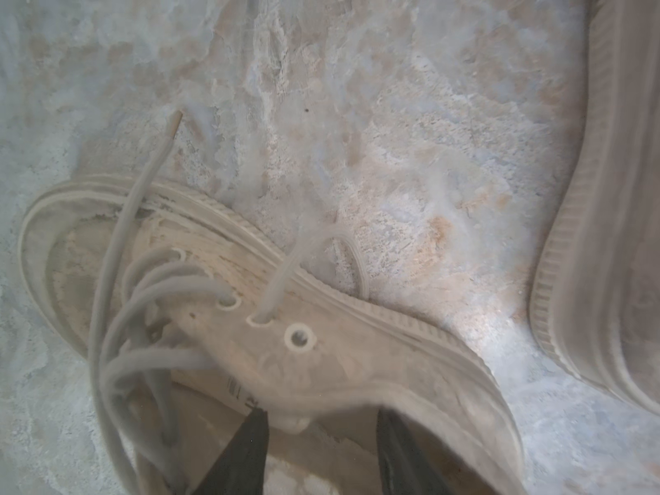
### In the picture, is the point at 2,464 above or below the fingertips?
Below.

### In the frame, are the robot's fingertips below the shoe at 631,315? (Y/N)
Y.

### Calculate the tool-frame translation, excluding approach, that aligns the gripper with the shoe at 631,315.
0.108 m to the right, 0.028 m up.

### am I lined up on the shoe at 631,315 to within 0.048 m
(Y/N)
N.

